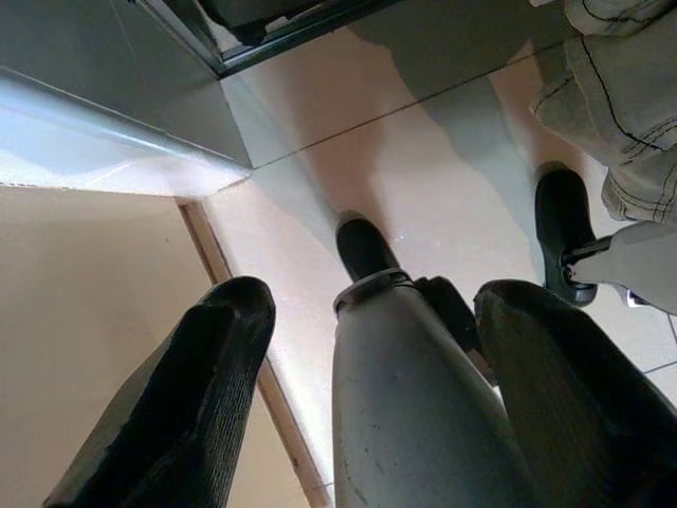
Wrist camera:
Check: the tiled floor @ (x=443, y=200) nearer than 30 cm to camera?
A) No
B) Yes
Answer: A
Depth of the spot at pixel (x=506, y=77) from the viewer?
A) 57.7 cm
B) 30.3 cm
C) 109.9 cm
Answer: A
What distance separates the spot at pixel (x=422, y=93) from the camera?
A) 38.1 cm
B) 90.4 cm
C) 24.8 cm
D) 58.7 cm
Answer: D
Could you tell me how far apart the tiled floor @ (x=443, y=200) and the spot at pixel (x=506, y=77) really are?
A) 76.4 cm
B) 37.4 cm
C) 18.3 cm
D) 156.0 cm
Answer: C
